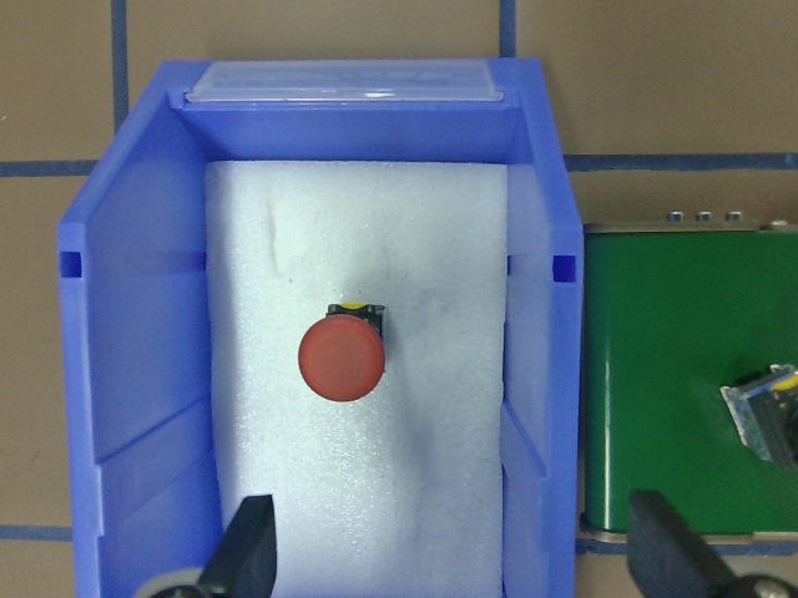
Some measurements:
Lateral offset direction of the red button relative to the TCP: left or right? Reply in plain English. In the photo, the red button is found to the left of the gripper.
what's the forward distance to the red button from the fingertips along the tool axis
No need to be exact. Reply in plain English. The approach depth from the fingertips to the red button is about 0.09 metres.
